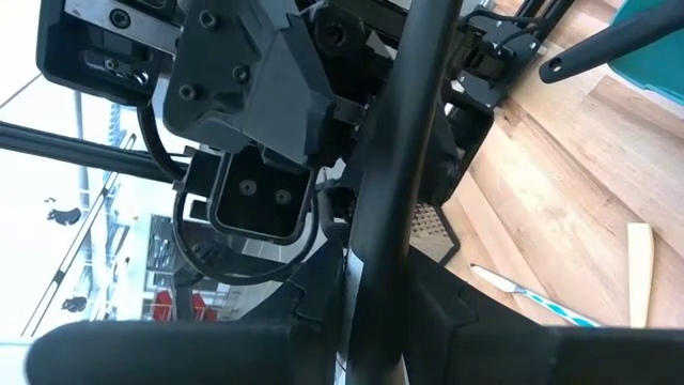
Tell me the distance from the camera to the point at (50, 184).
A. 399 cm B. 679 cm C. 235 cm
A
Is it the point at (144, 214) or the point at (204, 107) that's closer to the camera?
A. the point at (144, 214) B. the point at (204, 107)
B
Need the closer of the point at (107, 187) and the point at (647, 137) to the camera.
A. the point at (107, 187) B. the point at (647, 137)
B
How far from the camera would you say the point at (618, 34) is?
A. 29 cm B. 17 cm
A
